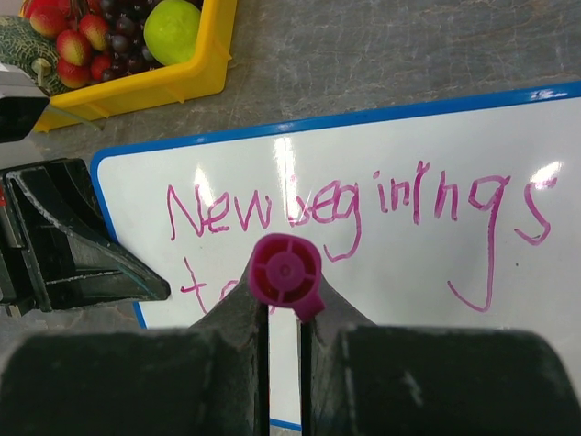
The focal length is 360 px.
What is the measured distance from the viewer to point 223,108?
1.323 ft

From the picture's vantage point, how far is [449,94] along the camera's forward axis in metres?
0.305

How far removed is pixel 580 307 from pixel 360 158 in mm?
118

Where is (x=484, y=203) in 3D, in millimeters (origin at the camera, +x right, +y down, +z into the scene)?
(86, -6, 158)

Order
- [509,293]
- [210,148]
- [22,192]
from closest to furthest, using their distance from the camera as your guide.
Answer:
[509,293], [210,148], [22,192]

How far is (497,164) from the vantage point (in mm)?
151

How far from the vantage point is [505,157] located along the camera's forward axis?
14.9 centimetres

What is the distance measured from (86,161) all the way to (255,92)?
0.841 ft

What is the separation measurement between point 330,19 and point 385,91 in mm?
115

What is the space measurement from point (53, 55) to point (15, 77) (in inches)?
11.45

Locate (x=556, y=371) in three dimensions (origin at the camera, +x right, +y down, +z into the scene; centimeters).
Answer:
(2.4, 1.4, 3.2)

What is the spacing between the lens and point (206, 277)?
0.775ft

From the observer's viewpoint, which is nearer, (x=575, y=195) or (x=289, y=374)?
(x=575, y=195)

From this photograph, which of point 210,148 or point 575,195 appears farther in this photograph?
point 210,148

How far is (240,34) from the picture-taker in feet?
1.401

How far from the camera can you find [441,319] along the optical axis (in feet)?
0.604

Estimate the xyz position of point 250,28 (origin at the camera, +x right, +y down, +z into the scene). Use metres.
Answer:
(-0.048, -0.224, 0.422)

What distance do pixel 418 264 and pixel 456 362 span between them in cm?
15.4

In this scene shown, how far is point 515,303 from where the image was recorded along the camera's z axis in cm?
16.7

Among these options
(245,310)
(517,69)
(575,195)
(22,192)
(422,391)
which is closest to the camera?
(422,391)

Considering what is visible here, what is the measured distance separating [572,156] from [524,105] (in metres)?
0.028

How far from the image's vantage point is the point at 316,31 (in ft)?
1.254

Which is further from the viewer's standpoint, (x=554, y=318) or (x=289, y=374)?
(x=289, y=374)
